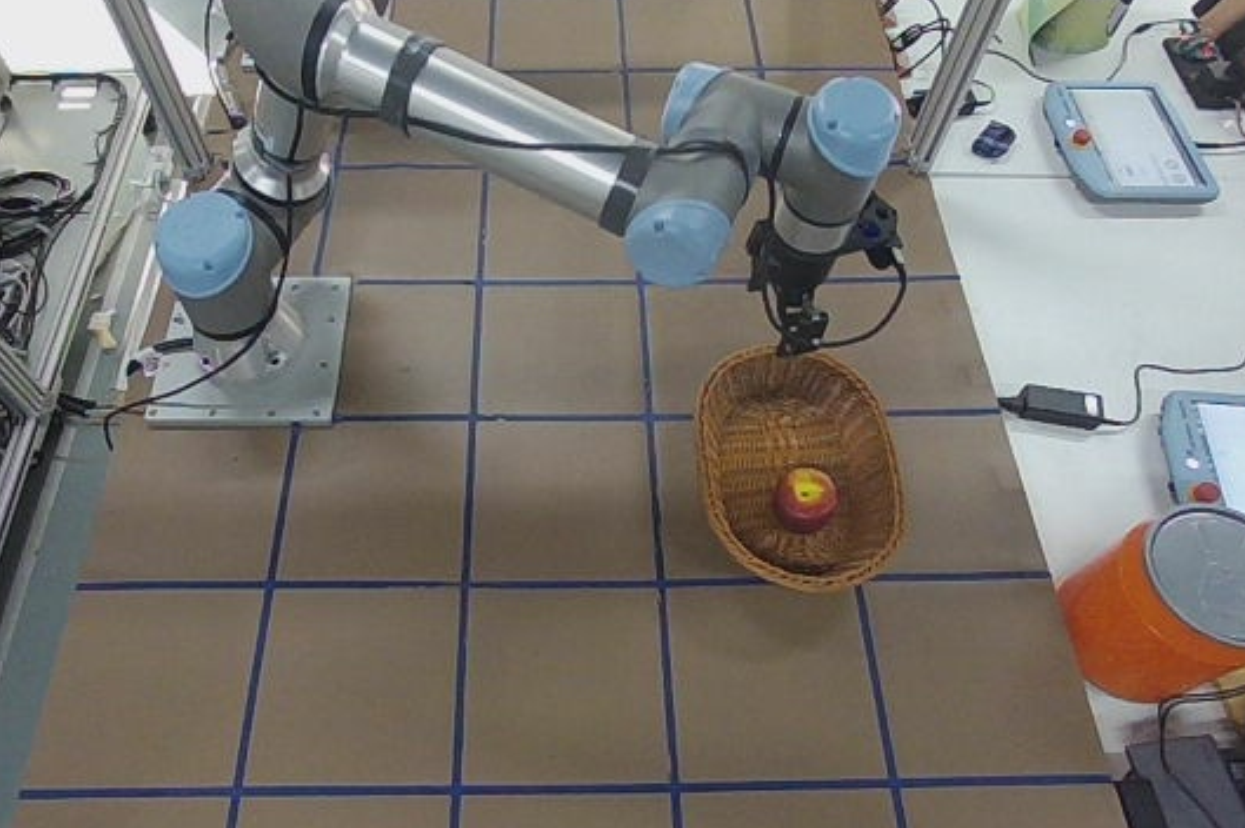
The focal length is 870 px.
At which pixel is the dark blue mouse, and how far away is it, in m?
(996, 139), 1.527 m
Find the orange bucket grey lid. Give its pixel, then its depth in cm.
(1180, 603), 91.0 cm
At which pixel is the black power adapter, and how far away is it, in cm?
(1039, 403), 125.7 cm
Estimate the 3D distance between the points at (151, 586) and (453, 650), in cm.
38.1
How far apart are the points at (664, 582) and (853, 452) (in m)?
0.299
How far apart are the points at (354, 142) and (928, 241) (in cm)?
93.9
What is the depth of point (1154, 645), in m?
0.940
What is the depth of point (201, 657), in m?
1.022
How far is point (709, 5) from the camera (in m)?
1.635
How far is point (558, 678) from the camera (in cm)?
100.6
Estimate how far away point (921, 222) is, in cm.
135.4
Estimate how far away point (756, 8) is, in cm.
162.9
